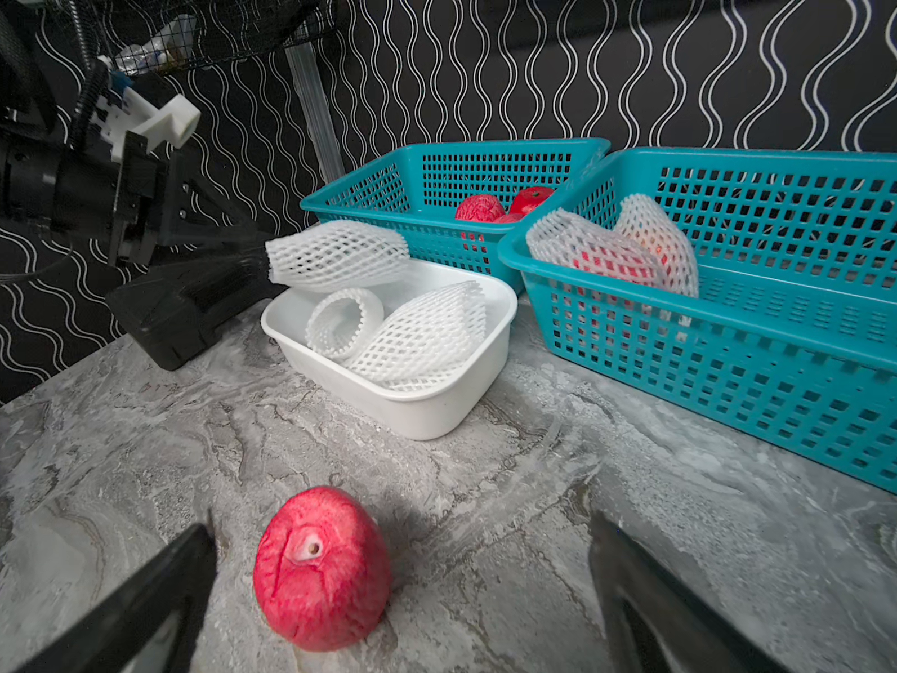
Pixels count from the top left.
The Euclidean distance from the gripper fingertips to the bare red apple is 12.2 centimetres.
